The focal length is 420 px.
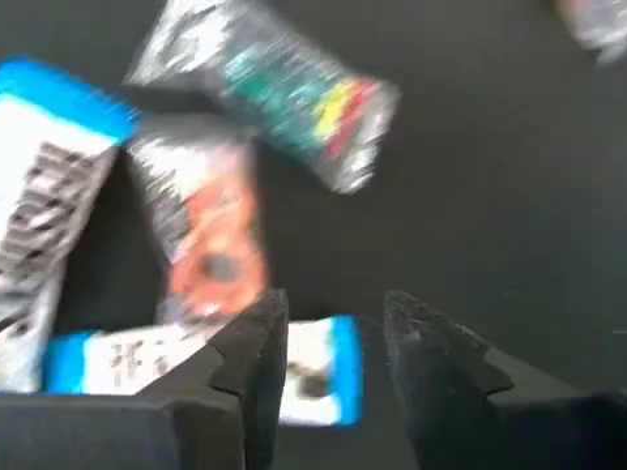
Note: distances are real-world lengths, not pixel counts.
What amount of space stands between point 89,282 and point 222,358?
2.93 inches

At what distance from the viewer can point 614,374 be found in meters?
0.212

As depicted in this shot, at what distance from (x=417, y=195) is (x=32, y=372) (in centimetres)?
13.6

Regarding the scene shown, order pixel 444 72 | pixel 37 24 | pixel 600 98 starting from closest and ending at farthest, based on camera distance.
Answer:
pixel 37 24, pixel 444 72, pixel 600 98

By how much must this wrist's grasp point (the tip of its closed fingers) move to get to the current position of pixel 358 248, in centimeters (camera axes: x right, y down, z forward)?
(0.9, -1.5, 4.4)

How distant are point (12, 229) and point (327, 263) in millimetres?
93

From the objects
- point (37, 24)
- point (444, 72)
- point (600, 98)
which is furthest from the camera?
point (600, 98)

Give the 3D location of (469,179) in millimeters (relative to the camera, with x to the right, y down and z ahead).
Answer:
(62, -22, 170)

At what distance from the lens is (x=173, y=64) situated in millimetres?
117

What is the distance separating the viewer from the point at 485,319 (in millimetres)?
179

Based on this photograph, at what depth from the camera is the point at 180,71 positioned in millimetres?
118

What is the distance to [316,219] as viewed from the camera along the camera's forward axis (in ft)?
0.482

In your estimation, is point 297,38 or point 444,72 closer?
point 297,38

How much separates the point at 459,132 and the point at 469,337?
0.109 meters

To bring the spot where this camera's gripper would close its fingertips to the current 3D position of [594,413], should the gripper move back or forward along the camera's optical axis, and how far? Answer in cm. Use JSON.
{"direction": "back", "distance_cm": 6.7}

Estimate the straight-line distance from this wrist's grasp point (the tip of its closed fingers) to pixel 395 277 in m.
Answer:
0.056

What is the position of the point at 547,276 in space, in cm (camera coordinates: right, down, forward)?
(10.4, 1.8, 19.0)

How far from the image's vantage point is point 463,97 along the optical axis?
16.6cm

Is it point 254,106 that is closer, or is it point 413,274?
point 254,106

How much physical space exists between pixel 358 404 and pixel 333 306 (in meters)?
0.040

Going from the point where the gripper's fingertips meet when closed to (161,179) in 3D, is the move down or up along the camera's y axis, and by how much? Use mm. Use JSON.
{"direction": "up", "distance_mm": 36}

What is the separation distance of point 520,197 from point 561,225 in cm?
2.8

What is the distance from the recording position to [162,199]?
12.1cm

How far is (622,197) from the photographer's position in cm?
20.3

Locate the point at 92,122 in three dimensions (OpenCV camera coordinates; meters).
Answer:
(-0.059, -0.030, 0.111)

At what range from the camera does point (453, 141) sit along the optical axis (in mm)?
166

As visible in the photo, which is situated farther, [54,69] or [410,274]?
[410,274]
